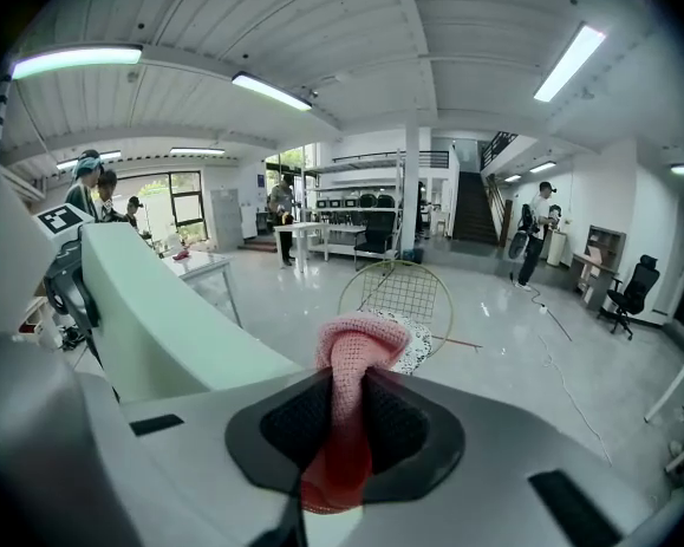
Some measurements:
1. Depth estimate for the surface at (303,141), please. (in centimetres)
359.4 cm
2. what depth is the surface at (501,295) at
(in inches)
78.9 in
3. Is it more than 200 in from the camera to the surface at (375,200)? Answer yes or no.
No
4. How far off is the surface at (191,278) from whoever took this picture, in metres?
0.777 m
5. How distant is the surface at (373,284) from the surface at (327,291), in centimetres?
65.7 cm
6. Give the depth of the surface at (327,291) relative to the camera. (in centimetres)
238.7 cm
